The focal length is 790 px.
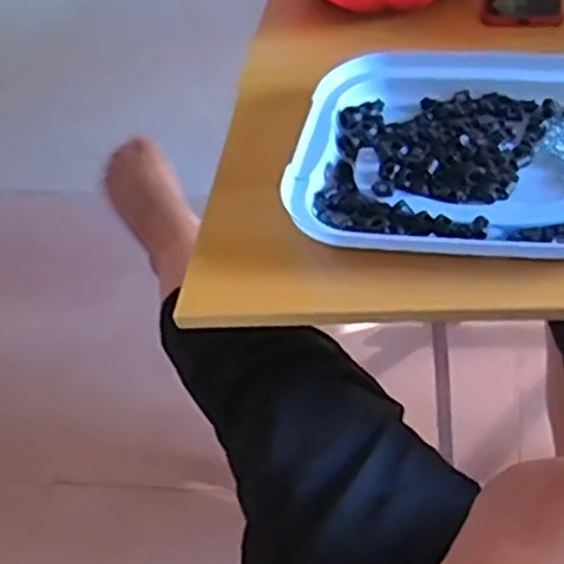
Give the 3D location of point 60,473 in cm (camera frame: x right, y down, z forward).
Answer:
(-27.8, 25.0, 108.5)

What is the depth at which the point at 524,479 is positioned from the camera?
268mm

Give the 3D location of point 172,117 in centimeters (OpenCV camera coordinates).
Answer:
(-17.6, -28.0, 140.9)

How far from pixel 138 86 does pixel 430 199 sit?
987 millimetres

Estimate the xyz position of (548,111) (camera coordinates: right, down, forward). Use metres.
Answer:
(0.197, -0.126, 0.561)

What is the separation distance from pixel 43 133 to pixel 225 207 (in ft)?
3.518

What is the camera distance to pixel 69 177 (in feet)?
5.189

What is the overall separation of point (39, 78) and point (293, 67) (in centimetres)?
91.4

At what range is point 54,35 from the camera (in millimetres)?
1392

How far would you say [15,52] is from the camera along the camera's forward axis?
1.436 meters

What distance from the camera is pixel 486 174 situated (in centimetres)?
52.2

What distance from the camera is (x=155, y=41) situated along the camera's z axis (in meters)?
1.316

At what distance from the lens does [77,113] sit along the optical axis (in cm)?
148.4

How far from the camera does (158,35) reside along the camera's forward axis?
1.306 meters

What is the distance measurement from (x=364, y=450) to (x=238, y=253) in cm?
15.7

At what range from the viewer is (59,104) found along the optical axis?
4.865 ft
